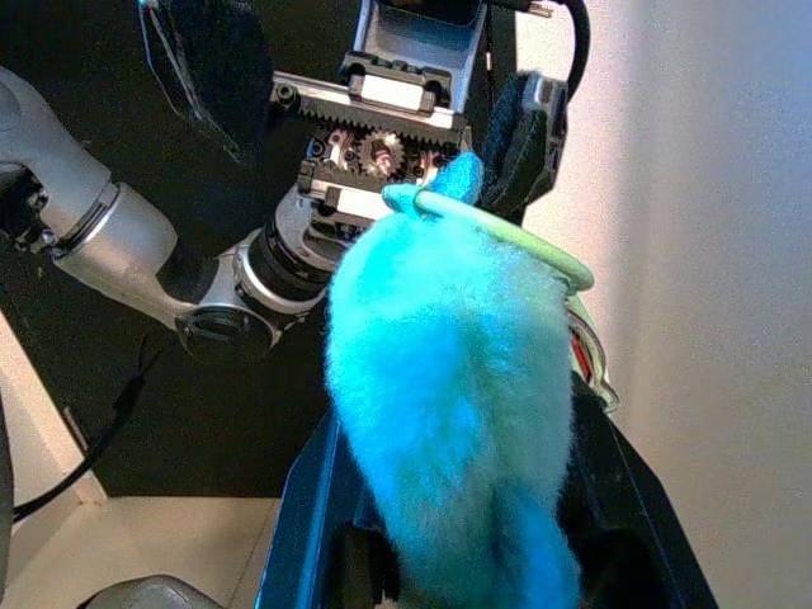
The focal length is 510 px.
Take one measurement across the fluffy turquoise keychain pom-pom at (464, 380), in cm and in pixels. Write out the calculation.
Actual span ≈ 3.4 cm
Endpoints: (327, 375), (571, 384)
Span in the image = sqrt((571 - 327)^2 + (384 - 375)^2) = 244 px
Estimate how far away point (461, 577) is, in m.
0.064
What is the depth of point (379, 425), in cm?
6.5
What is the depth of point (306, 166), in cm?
15.0
